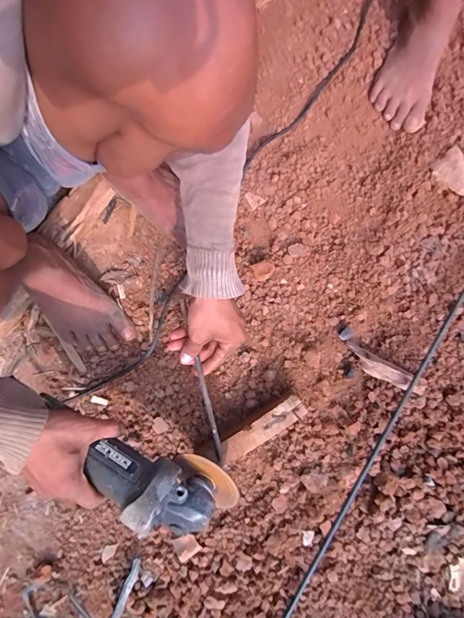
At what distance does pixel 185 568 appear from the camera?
1.675 feet

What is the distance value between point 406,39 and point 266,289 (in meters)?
0.535

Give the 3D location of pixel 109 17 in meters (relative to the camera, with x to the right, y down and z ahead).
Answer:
(-0.055, -0.130, 0.153)

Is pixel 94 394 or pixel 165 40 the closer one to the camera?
pixel 165 40

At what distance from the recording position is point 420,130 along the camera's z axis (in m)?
0.642

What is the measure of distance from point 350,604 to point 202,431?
0.328 metres

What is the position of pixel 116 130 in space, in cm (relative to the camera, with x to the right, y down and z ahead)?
(-8.0, -12.4, 23.9)

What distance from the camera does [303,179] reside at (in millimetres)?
610

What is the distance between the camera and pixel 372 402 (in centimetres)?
54.2

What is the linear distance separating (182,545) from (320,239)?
1.753 ft

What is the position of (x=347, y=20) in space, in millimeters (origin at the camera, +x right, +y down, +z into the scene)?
(229, -572, 683)

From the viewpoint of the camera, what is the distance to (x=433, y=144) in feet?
2.079

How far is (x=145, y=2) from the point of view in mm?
152

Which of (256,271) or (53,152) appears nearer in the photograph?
(53,152)

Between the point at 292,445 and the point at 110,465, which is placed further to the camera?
the point at 292,445

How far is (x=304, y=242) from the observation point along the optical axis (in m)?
0.596

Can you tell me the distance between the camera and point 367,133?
659 millimetres

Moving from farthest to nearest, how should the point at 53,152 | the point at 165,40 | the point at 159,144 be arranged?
the point at 53,152 > the point at 159,144 > the point at 165,40

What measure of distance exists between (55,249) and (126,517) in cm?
37.2

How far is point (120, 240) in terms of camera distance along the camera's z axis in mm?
606

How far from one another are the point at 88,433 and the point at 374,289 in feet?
1.544

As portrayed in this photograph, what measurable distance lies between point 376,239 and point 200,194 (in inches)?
13.68

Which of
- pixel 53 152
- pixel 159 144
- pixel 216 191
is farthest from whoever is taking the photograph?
pixel 216 191
